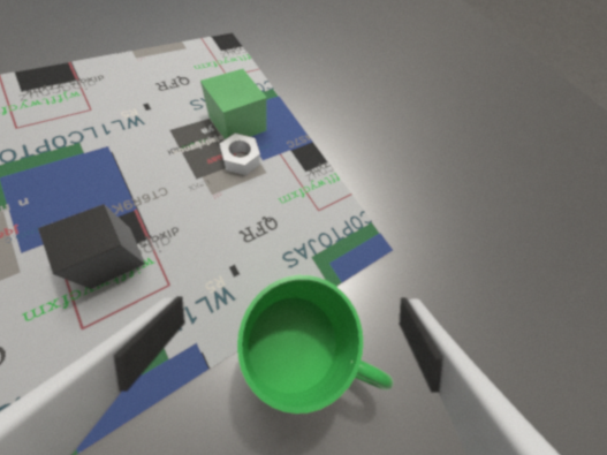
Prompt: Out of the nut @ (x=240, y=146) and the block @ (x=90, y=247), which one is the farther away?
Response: The nut is more distant.

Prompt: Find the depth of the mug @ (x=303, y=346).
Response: About 25.5 centimetres.

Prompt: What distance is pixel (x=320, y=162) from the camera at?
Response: Roughly 34.5 centimetres from the viewpoint.

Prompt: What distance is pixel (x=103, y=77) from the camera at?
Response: 35.8 centimetres from the camera.

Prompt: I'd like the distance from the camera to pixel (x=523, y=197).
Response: Depth: 36.4 centimetres.

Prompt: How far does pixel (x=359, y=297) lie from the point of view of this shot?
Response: 28.3 centimetres.

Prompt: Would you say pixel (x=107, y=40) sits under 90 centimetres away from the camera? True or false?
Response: true

